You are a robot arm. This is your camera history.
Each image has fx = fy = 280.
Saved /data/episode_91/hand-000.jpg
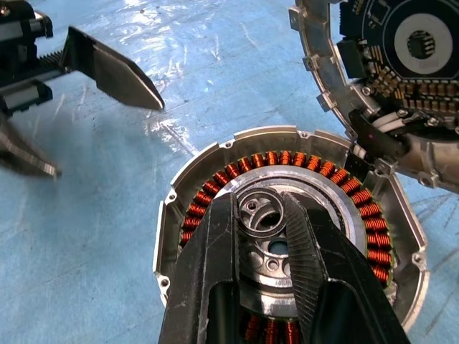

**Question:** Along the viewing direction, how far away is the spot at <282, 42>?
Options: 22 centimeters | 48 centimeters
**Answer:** 22 centimeters

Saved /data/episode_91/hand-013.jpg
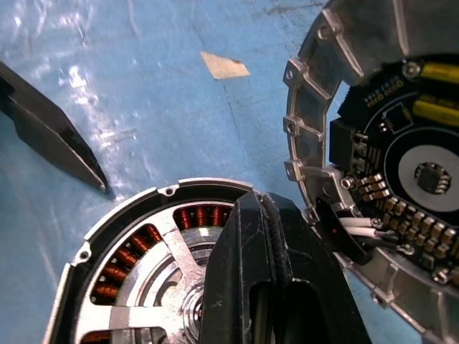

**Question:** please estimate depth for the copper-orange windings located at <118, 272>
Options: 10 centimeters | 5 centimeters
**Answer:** 10 centimeters

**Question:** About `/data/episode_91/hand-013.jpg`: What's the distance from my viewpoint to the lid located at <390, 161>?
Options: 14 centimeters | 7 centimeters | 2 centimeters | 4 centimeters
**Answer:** 7 centimeters

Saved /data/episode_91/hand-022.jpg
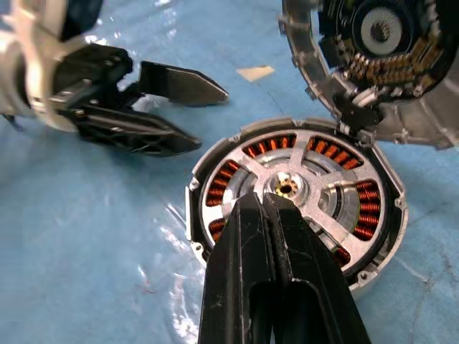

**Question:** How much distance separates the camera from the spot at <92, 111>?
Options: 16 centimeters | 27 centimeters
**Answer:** 16 centimeters

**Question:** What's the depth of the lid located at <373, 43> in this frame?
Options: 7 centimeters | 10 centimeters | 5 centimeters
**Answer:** 10 centimeters

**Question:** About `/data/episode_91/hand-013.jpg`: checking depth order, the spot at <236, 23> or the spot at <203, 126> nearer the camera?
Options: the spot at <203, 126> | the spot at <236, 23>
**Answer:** the spot at <203, 126>

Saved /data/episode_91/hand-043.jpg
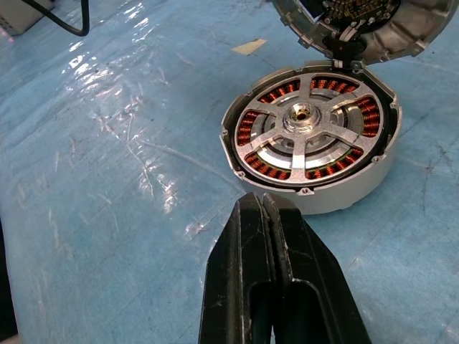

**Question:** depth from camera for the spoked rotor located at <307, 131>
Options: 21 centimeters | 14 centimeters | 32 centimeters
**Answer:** 14 centimeters

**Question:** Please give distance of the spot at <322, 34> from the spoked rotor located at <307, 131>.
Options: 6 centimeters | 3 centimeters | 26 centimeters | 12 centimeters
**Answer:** 6 centimeters

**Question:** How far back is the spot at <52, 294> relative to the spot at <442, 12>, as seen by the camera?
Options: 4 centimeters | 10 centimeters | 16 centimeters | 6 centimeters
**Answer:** 6 centimeters

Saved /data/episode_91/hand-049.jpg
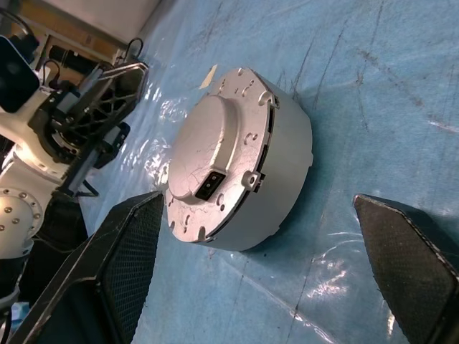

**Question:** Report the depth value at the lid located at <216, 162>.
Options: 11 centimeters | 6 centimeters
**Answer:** 11 centimeters

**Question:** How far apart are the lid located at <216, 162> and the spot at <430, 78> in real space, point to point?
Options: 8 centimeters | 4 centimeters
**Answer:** 8 centimeters

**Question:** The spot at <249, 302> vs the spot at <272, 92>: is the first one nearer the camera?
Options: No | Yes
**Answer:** No

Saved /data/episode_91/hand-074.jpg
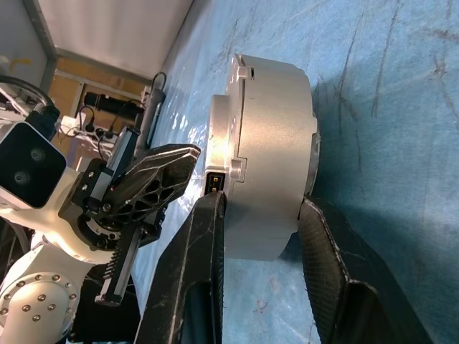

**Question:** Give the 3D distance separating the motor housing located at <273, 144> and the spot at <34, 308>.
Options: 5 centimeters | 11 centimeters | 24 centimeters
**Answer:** 24 centimeters

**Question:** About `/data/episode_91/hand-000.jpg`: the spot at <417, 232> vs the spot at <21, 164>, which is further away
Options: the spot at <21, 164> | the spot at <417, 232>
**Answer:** the spot at <21, 164>

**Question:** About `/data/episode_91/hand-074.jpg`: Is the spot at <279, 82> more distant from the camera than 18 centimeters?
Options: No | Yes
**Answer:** No

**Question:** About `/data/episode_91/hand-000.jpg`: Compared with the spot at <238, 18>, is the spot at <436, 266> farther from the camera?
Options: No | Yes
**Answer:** No

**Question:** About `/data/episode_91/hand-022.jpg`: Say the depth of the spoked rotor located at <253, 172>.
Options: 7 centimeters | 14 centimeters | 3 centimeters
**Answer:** 14 centimeters

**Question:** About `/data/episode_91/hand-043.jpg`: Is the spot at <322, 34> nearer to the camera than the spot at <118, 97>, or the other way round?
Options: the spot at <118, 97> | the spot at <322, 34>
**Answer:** the spot at <322, 34>

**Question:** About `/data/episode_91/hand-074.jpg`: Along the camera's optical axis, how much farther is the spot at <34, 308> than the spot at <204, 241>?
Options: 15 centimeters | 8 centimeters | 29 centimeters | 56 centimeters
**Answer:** 15 centimeters

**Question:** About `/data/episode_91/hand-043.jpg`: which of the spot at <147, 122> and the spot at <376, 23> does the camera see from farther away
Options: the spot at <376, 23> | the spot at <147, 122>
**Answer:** the spot at <147, 122>

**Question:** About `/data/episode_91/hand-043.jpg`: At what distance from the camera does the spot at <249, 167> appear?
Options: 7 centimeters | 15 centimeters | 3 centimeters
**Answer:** 15 centimeters

